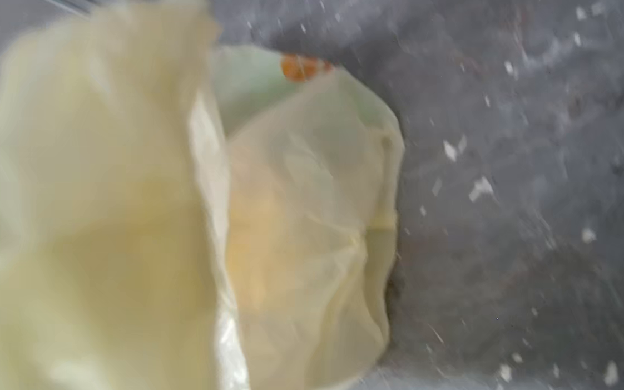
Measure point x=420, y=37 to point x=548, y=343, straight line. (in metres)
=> 0.155 m.
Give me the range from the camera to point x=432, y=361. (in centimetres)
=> 16.2 cm.
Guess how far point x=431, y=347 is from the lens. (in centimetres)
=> 16.4 cm.
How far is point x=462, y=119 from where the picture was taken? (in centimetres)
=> 17.2 cm.
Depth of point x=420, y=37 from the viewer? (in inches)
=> 7.9 in.
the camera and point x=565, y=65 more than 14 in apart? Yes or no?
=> No.
